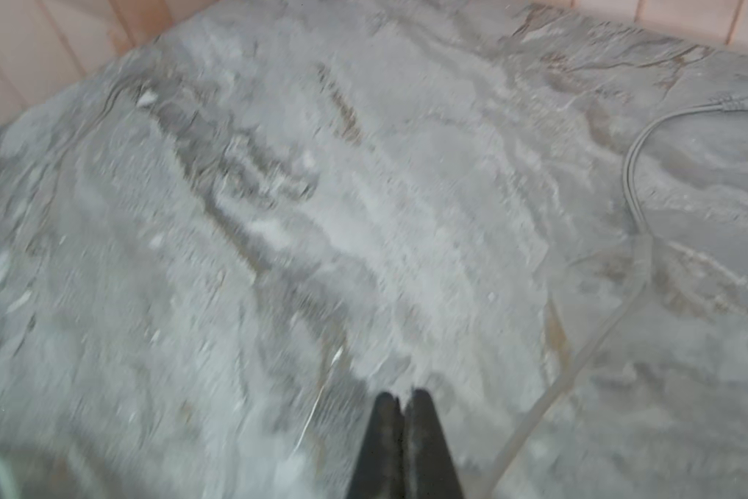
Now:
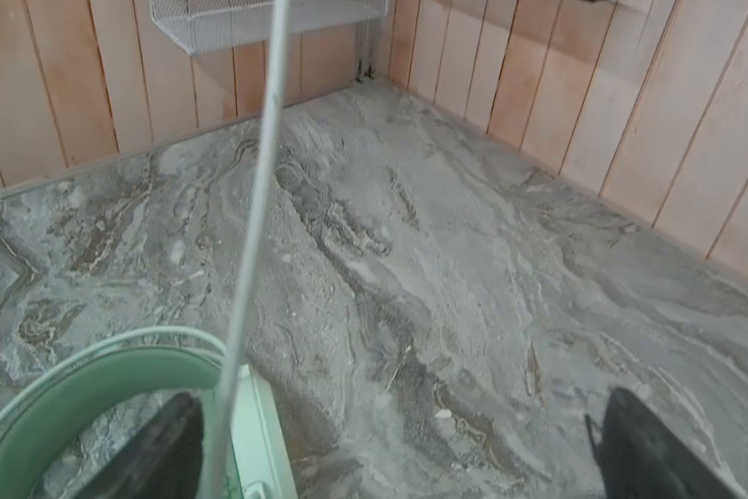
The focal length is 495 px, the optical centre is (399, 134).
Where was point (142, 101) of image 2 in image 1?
out of view
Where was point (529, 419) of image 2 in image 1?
[556, 450]
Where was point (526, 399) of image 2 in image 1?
[547, 409]
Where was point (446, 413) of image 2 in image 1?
hidden
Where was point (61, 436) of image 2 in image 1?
out of view
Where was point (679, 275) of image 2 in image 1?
out of view
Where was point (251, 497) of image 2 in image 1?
out of view
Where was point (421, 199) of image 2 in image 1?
[363, 95]
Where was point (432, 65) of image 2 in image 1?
out of view
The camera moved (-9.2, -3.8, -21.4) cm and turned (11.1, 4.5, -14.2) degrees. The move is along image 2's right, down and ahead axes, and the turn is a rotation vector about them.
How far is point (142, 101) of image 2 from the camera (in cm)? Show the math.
In image 1: out of view, so can't triangulate
Depth by eye: about 71.9 cm
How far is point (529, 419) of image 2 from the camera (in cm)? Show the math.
In image 1: (556, 450)
Lens distortion: small, but non-square pixels can throw off triangulation
Depth by eye: about 40.4 cm
